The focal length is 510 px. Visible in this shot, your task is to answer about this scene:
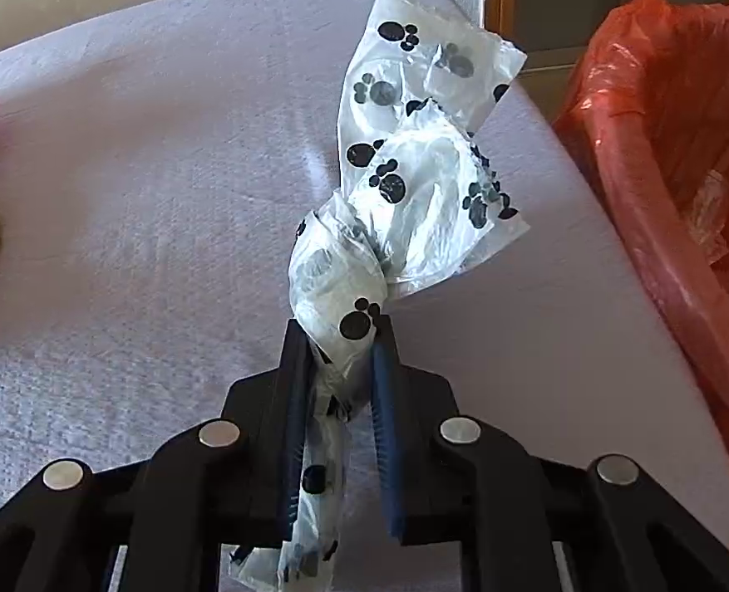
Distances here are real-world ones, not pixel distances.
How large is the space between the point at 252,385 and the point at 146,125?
0.544 ft

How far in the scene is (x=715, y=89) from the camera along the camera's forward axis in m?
0.233

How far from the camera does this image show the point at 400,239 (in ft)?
0.380

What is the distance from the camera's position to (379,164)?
0.118 m

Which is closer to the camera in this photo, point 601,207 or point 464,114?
point 464,114

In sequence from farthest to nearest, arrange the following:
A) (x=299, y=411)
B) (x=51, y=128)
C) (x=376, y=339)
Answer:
(x=51, y=128) → (x=376, y=339) → (x=299, y=411)

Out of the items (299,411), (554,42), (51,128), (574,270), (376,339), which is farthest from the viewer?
(554,42)

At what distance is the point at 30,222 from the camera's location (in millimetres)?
181

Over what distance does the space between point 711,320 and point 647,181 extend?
5.3 centimetres

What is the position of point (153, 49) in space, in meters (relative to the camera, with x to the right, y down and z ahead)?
(-0.123, -0.139, 0.253)

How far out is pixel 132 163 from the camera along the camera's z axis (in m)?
0.195

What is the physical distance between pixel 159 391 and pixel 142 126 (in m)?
0.134

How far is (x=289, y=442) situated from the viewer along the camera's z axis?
85 millimetres

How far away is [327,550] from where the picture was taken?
102 mm

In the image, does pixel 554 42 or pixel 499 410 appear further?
pixel 554 42

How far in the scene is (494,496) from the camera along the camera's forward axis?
0.225 ft

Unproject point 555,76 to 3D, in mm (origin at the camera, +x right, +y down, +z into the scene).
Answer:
(542, -588, 1260)

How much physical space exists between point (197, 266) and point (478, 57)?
108 millimetres

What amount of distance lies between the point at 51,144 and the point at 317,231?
6.95 inches

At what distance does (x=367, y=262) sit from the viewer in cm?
11.8

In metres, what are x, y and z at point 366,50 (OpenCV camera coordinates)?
(0.001, -0.061, 0.118)

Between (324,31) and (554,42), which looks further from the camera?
(554,42)

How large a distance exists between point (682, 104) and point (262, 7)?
9.98 inches
